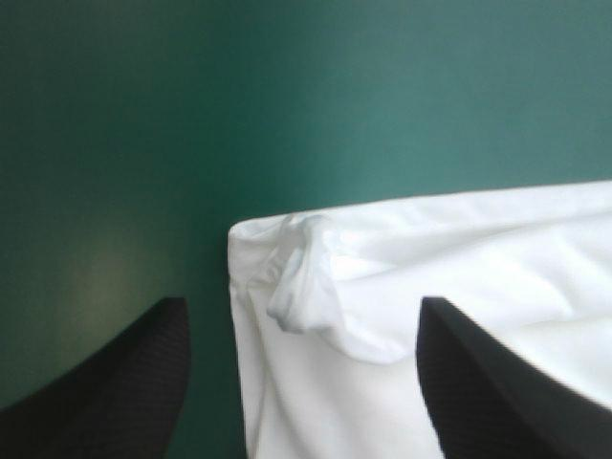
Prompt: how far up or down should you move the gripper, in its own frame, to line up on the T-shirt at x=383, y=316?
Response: Down 2.6 inches.

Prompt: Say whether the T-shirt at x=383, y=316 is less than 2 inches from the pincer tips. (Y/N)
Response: N.

